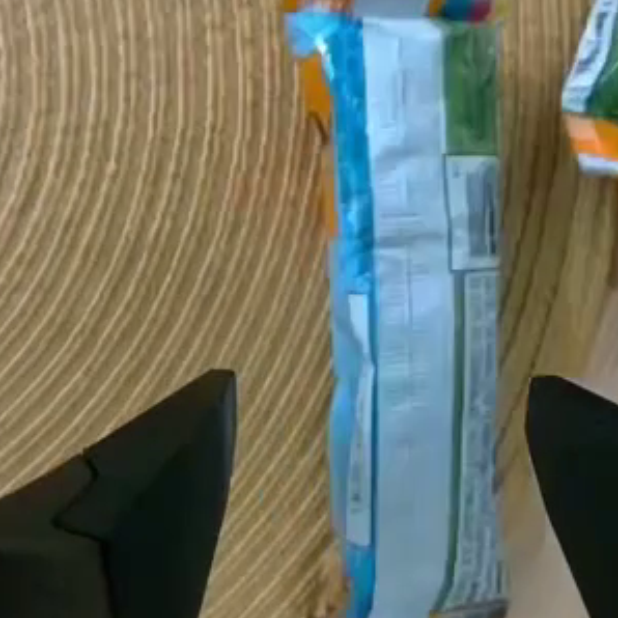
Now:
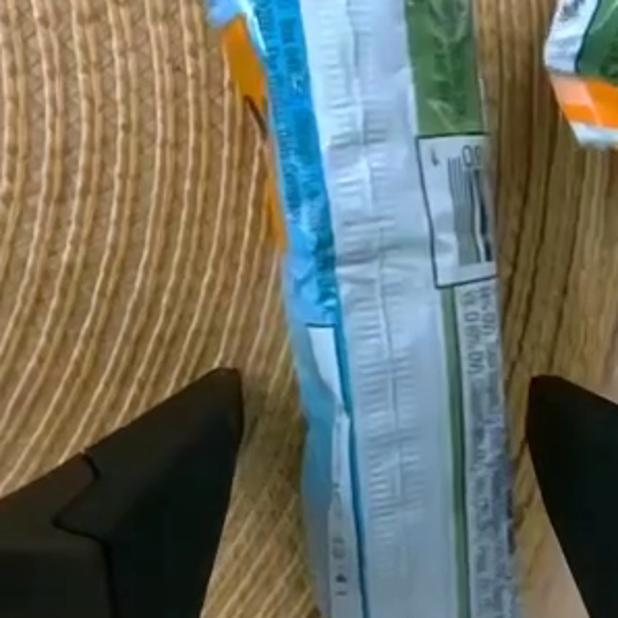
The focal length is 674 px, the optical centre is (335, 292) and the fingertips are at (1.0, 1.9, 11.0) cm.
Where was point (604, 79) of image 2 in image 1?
[608, 120]
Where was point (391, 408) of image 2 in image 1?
[407, 362]
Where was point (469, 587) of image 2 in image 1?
[458, 519]
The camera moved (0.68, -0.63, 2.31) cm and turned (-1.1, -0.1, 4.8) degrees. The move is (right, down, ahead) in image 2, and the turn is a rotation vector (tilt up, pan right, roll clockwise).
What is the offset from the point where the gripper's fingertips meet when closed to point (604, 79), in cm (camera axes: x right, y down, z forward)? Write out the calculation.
Match in image 1: (608, 120)
Lens distortion: small
Corrected for the turn = (608, 120) rotated by (1.1, 0.1, -4.8) degrees = (595, 84)
Parallax in x = 595 - 604 = -9 px, too small to triangulate
Depth by eye ~ 10.1 cm
Right of the camera = (x - centre x) * depth / focal length = (604 - 335) * 10.1 / 674 = 4.0 cm
Down from the camera = (y - centre y) * depth / focal length = (79 - 292) * 10.1 / 674 = -3.2 cm
From the fingertips = (right, down, depth) - fingertips = (4.0, -3.2, 10.1) - (1.0, 1.9, 11.0) = (3.0, -5.1, -0.9) cm
If I closed now, would that point be between the fingertips? no
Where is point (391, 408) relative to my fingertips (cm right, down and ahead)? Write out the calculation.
Match in image 1: (407, 362)
Lens distortion: small
Corrected for the turn = (407, 362) rotated by (1.1, 0.1, -4.8) degrees = (413, 343)
Parallax in y = 343 - 408 = -65 px
Pixels from centre = 343 - 292 = 51 px
Depth = (focal length * move down - pixels from centre * move ahead) / parallax = (674 * (-0.63) - 51 * 2.31) / (-65) = (-424.62 - 117.81) / (-65) = -542.43 / (-65) = 8.3 cm
Right of the camera = (x - centre x) * depth / focal length = (391 - 335) * 8.3 / 674 = 0.7 cm
Down from the camera = (y - centre y) * depth / focal length = (408 - 292) * 8.3 / 674 = 1.4 cm
From the fingertips = (right, down, depth) - fingertips = (0.7, 1.4, 8.3) - (1.0, 1.9, 11.0) = (-0.3, -0.5, -2.7) cm
If I closed now, would that point be between the fingertips? maybe
